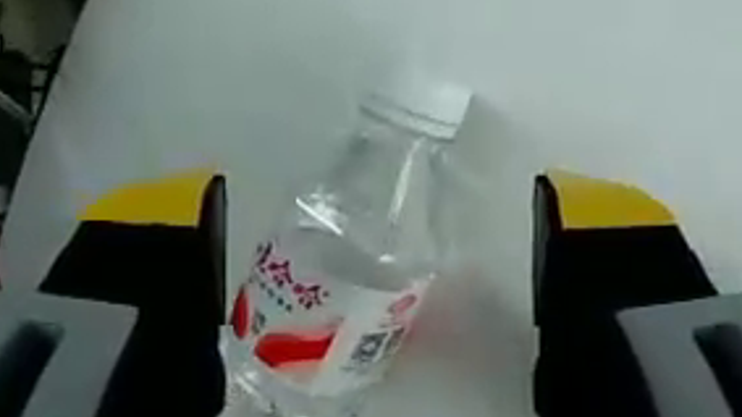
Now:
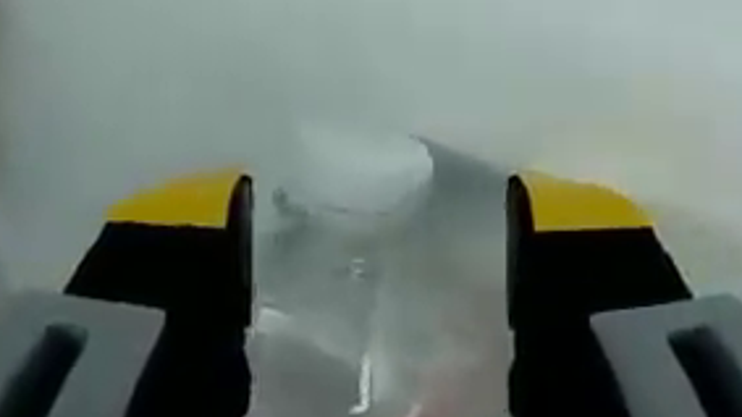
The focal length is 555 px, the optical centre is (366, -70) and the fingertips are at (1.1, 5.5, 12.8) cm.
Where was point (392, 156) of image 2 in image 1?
[445, 88]
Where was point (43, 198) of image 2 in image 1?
[116, 132]
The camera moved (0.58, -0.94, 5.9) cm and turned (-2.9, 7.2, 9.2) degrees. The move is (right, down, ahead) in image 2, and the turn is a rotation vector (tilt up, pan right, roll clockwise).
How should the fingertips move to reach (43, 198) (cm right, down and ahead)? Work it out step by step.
In image 1: (116, 132)
Lens distortion: too large to triangulate
Depth by eye ≈ 22.9 cm
Right of the camera ≈ -17.0 cm
Down from the camera ≈ 14.1 cm
From the fingertips = (right, down, depth) - fingertips = (-17.0, 14.1, 22.9) - (1.1, 5.5, 12.8) = (-18.1, 8.6, 10.1) cm
Would closing now pinch that exact spot? no
